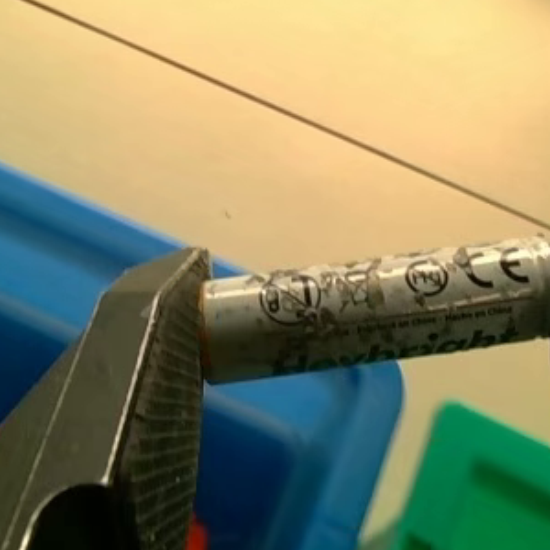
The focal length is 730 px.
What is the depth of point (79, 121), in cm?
26.1
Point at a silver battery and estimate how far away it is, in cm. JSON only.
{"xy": [442, 301], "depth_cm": 9.3}
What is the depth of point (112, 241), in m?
0.167
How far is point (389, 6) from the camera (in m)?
0.335
